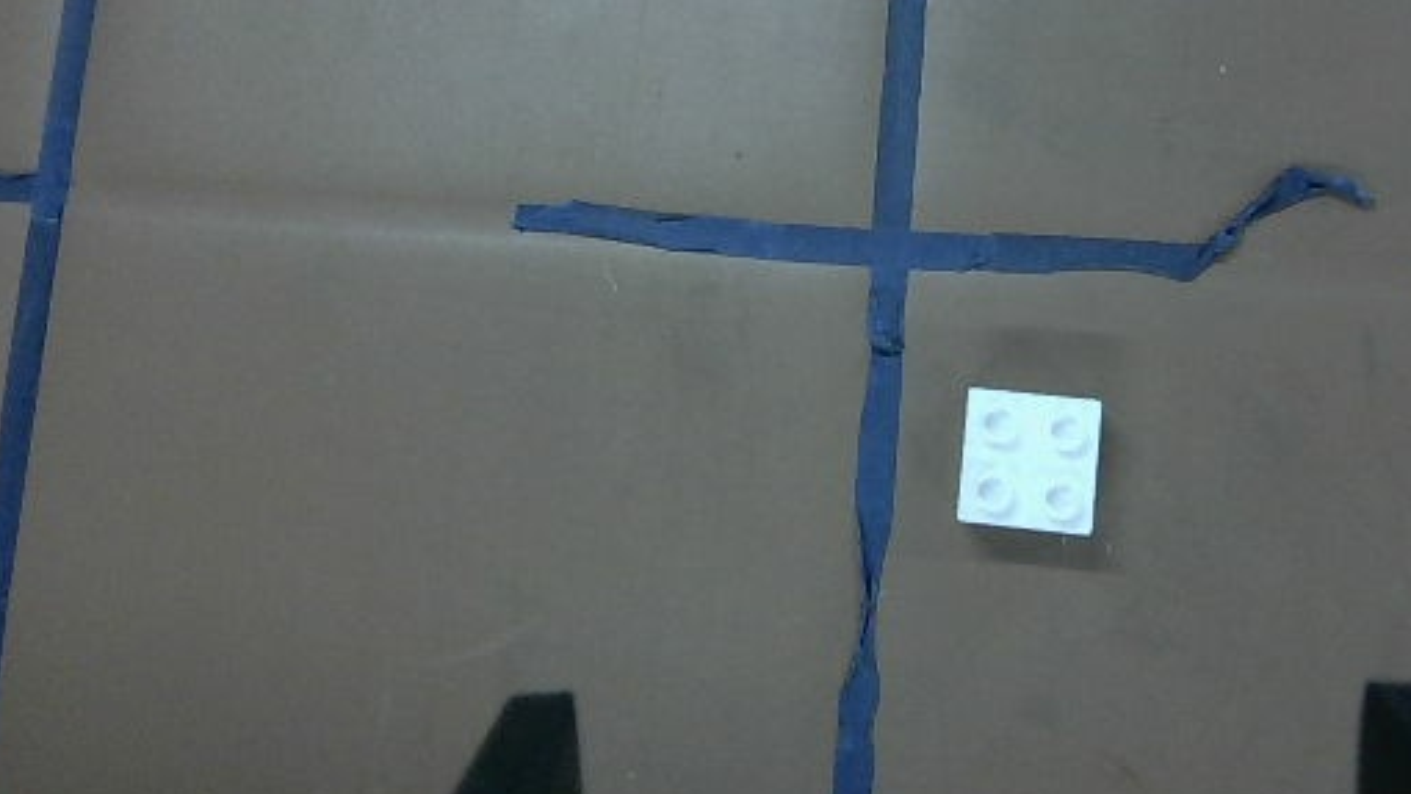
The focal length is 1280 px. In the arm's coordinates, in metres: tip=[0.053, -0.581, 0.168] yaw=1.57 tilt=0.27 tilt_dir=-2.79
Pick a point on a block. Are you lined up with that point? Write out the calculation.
Block: at (1030, 457)
Where the gripper would land: (981, 595)
Gap right in the image ≈ 0.013 m
Gap up in the image ≈ 0.033 m
Image right, in the arm's axes = (cos(yaw), sin(yaw)) = (cos(1.57), sin(1.57)) = (0.001, 1.000)
Image up, in the arm's axes = (-sin(yaw), cos(yaw)) = (-1.000, 0.001)
Move = gap right × image right + gap up × image up = 0.013 × (0.001, 1.000) + 0.033 × (-1.000, 0.001) = (-0.033, 0.013) m
Goal = tip + move = (0.053, -0.581) + (-0.033, 0.013) = (0.020, -0.568) m
Distance to move = √((-0.033)² + 0.013²) = 0.035 m
Lined up (within 0.02 m)? 0.035 ≥ 0.02, so no
